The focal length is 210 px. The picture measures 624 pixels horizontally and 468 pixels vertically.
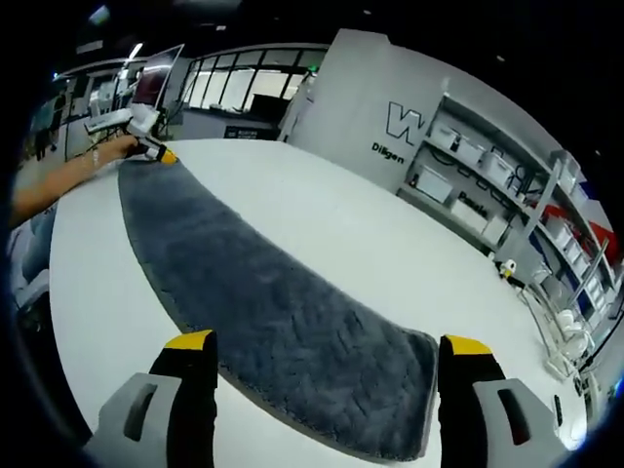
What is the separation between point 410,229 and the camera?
2.053 ft

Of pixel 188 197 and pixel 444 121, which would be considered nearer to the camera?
pixel 188 197

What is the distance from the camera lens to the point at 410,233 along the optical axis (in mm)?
592

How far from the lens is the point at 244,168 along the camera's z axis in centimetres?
55.2

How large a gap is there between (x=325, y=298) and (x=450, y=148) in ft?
7.421

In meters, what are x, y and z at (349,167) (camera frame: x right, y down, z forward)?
(0.366, -1.030, 2.660)

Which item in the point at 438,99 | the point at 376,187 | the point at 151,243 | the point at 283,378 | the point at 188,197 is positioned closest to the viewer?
the point at 283,378

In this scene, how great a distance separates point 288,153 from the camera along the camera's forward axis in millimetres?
942

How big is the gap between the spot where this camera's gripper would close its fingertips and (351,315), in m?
0.117

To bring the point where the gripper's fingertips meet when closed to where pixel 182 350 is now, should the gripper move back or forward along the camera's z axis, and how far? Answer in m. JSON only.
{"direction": "back", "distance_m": 0.054}

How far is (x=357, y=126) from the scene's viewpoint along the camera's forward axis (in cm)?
239.3

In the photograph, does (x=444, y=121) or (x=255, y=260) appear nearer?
(x=255, y=260)

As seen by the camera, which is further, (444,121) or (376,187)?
(444,121)

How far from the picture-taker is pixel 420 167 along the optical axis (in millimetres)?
2011

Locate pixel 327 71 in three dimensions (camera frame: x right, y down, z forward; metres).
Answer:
(0.062, -2.382, 2.133)

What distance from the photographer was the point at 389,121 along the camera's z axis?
7.268ft

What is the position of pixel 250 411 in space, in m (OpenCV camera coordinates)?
(-0.057, 0.134, 0.115)

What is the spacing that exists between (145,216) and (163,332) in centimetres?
19.7

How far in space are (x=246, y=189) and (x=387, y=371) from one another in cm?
43.4

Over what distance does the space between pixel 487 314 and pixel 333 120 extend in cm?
279.2

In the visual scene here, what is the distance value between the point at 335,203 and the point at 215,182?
31.5 cm

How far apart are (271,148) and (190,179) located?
63.7 centimetres

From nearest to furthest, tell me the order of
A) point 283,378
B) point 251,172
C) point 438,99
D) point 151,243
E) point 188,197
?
point 283,378 < point 151,243 < point 188,197 < point 251,172 < point 438,99

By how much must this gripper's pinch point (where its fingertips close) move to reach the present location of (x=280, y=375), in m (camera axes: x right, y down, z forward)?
(-0.048, 0.059, 0.020)

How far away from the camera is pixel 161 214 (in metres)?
0.247

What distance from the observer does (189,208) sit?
290 millimetres

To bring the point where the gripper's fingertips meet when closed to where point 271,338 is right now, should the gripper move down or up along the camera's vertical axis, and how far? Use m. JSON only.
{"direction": "down", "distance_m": 0.035}
